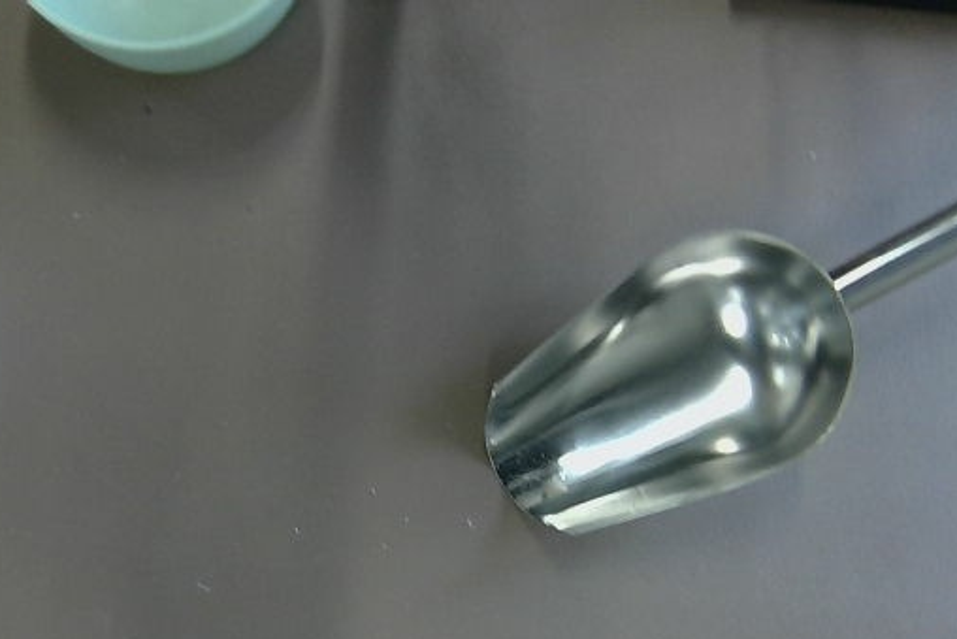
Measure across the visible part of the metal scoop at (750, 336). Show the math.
Actual span ≈ 9.4 cm
Edges: (692, 239), (815, 442)
Span in pixels = √((815 - 692)² + (442 - 239)²) = 237 px
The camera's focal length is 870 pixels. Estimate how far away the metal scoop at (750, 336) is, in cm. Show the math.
Distance from the camera = focal length · actual span / span in pixels = 870 · 9.4 / 237 = 34.5 cm
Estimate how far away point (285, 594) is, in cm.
37.7
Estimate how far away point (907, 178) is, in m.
0.391
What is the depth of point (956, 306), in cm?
38.5
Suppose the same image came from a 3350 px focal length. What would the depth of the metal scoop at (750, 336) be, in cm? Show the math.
Distance from the camera = focal length · actual span / span in pixels = 3350 · 9.4 / 237 = 132.9 cm
